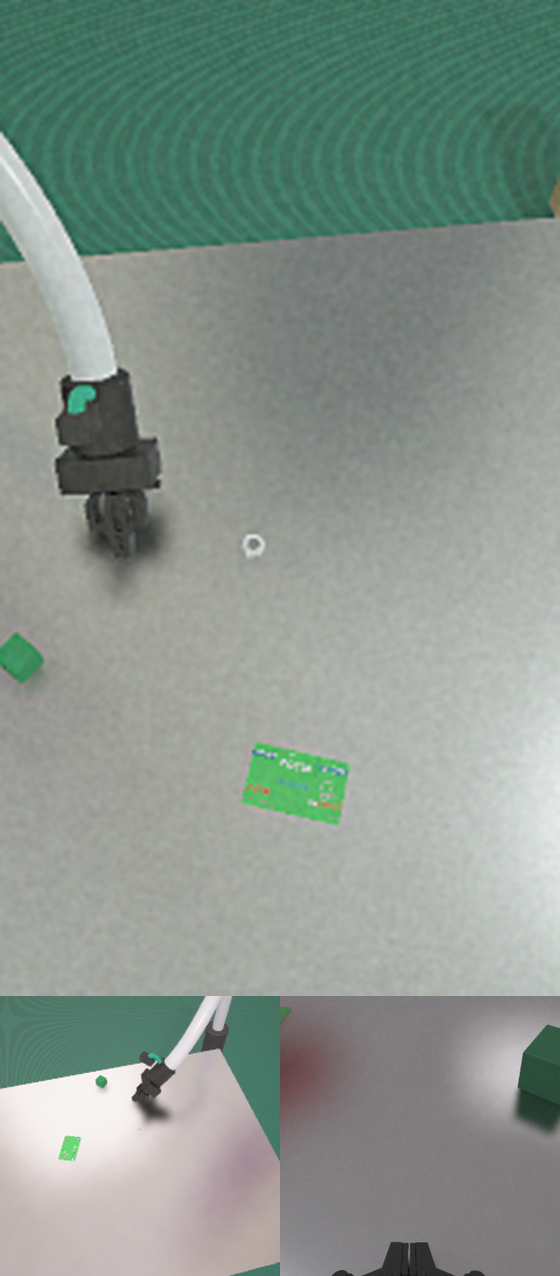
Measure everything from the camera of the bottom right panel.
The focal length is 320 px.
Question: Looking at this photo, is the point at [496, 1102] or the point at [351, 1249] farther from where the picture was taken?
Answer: It would be the point at [496, 1102].

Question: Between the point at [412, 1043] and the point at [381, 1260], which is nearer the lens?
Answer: It looks like the point at [381, 1260] is nearer.

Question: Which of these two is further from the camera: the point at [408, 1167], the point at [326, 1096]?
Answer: Farther: the point at [326, 1096]

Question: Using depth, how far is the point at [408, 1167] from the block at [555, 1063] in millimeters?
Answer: About 97 millimetres, straight-line.

